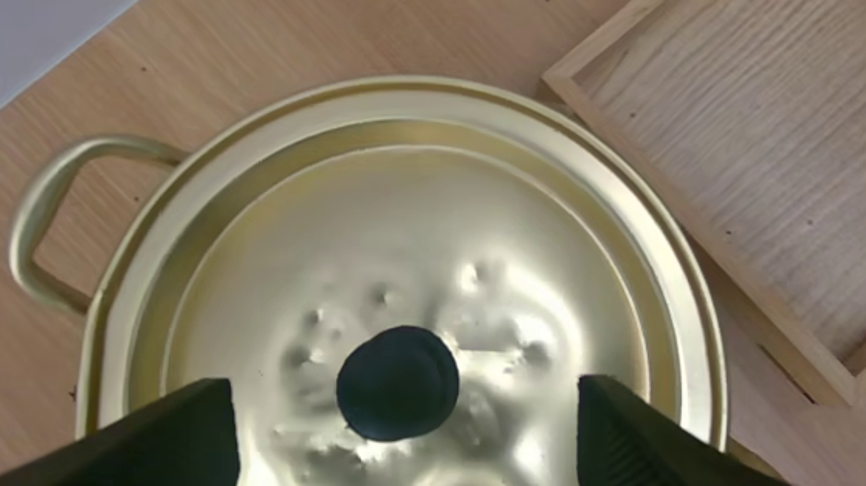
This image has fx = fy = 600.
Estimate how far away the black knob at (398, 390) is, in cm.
13.3
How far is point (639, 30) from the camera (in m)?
0.234
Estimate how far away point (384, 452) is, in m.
0.154
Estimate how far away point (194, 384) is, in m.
0.108
